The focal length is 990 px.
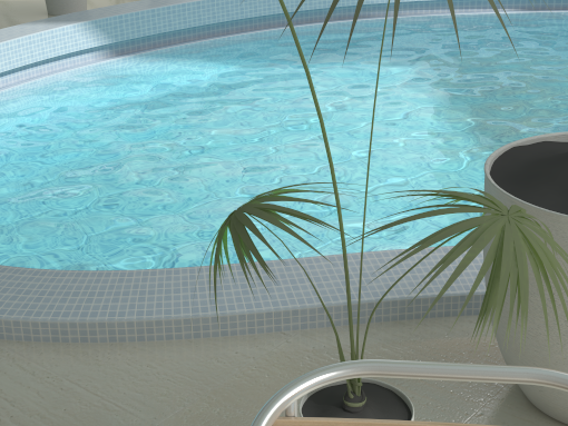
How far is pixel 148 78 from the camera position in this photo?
22.6 feet

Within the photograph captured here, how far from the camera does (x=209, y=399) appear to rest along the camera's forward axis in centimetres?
278

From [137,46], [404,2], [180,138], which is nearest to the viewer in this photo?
[180,138]

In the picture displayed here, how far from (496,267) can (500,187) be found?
79 cm

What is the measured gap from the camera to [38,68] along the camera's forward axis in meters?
7.05

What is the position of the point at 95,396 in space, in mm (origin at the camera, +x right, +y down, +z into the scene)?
(-539, 525, 2797)

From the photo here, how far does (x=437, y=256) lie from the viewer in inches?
134

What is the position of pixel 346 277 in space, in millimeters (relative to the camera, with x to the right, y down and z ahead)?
(127, 132, 2043)

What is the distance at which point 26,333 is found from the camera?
121 inches

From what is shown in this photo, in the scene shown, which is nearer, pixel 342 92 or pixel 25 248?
pixel 25 248

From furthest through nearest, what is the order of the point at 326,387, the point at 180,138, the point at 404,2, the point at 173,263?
the point at 404,2 → the point at 180,138 → the point at 173,263 → the point at 326,387

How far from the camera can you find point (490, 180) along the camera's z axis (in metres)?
2.52

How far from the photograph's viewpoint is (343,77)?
6761 mm

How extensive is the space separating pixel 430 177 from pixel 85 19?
335cm

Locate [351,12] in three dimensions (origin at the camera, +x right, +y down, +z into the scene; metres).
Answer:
(0.57, -1.70, 8.42)

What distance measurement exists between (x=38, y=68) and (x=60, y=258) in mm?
3196

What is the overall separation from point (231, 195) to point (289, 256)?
0.75 metres

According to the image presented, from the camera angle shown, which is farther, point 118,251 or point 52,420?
point 118,251

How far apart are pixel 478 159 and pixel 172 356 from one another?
8.88 feet

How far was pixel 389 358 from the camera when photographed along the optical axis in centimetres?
297

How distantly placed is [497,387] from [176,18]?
5.42 m

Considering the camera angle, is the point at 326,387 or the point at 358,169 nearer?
the point at 326,387

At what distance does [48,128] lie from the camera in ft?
19.4
